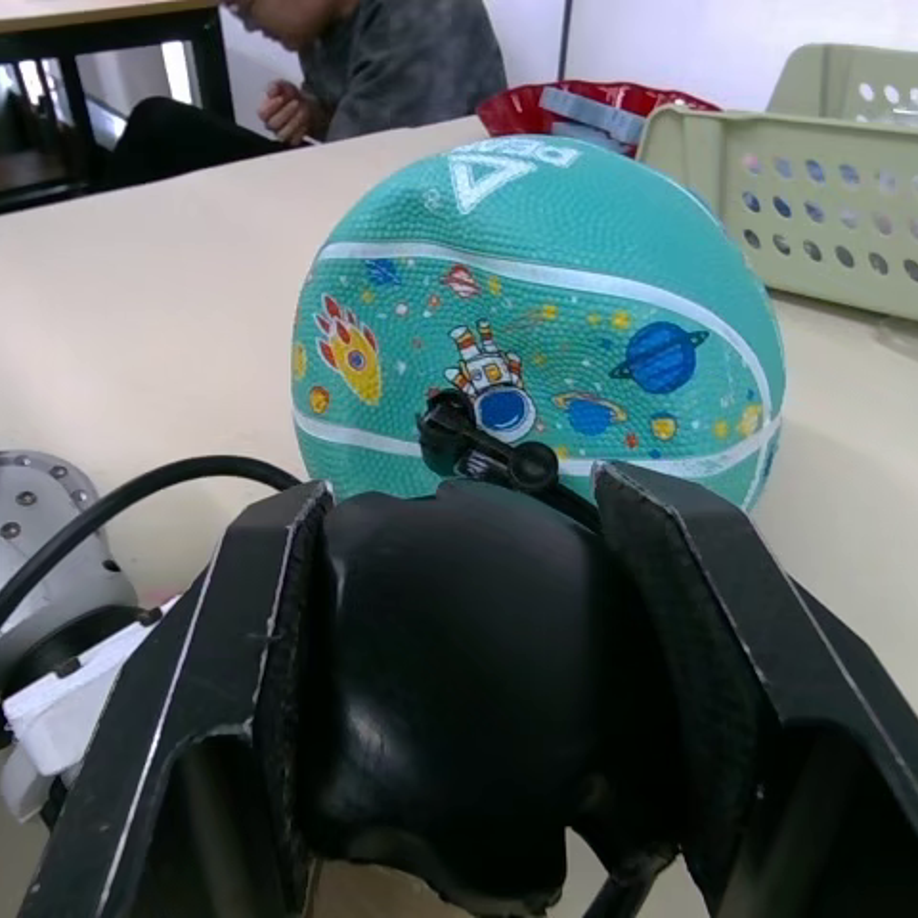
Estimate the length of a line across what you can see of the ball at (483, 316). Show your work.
Real size ≈ 15.5 cm
Opposite edges: (300, 312), (778, 325)
Apparent size = √((778 − 300)² + (325 − 312)²) = 478 px
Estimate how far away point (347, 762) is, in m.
0.067
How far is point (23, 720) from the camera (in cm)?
19.3
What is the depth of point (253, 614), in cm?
6.5
